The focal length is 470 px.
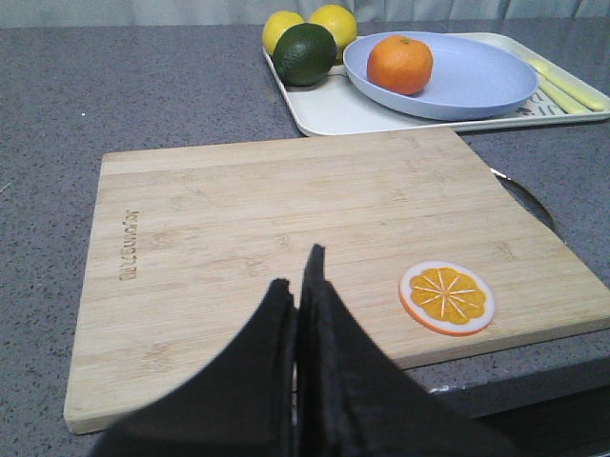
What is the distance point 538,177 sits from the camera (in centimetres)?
43.6

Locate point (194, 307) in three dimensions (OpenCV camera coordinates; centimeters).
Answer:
(-6.6, 6.0, 27.9)

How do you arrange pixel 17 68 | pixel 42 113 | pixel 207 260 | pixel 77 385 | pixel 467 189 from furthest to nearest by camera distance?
pixel 17 68 > pixel 42 113 > pixel 467 189 > pixel 207 260 > pixel 77 385

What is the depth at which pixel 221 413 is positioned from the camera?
0.062 meters

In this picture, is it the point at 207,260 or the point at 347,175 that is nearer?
the point at 207,260

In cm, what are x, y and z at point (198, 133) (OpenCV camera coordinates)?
(-10.8, -7.4, 47.0)

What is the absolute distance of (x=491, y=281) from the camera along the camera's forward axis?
1.017 feet

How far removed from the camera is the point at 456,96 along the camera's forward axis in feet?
1.853

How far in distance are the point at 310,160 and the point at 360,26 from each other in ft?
1.465

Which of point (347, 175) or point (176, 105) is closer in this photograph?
point (347, 175)

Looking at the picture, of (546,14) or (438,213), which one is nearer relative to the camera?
(438,213)

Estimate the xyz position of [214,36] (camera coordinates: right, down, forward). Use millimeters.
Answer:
(-134, -252, 694)

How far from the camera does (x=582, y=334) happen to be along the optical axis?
11.69 inches

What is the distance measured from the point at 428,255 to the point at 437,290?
36 millimetres

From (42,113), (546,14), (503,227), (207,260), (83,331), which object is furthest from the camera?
(546,14)

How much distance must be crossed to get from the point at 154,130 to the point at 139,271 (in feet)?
0.696

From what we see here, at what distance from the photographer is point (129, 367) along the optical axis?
0.247 m

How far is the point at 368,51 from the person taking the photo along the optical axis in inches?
23.64

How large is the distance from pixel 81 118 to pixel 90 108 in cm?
2.4

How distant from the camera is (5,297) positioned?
298 millimetres

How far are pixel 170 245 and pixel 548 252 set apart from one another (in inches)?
10.48

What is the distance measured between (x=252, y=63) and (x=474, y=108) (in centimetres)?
29.4

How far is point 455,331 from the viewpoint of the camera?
27.2 cm
